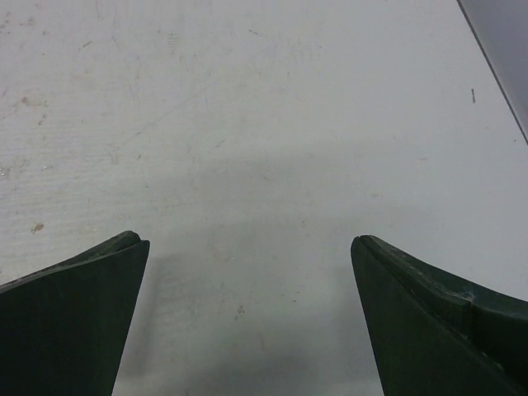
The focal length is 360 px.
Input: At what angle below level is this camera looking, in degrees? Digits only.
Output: 65
